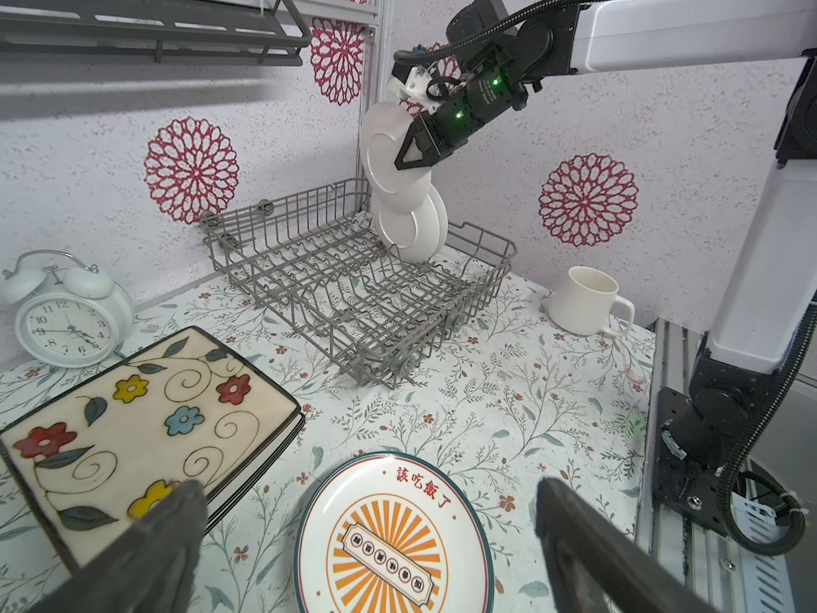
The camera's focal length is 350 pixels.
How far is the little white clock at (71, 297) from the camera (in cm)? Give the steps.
Real span ≈ 13.0 cm
Edges: (23, 346), (100, 269)
Apparent span = √((100 − 23)² + (346 − 269)²) = 109 px
Distance = focal length × real span ÷ apparent span = 350 × 13.0 ÷ 109 = 41.7 cm
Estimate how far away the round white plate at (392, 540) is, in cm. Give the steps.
Real span ≈ 17.9 cm
Edges: (298, 532), (483, 532)
Apparent span = 483 − 298 = 185 px
Distance = focal length × real span ÷ apparent span = 350 × 17.9 ÷ 185 = 33.9 cm
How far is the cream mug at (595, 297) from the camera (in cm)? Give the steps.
Real span ≈ 11.3 cm
Edges: (583, 335), (604, 272)
Apparent span = √((604 − 583)² + (335 − 272)²) = 66 px
Distance = focal length × real span ÷ apparent span = 350 × 11.3 ÷ 66 = 59.9 cm
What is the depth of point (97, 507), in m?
0.30
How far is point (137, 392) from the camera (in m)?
0.40
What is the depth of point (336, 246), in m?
0.79
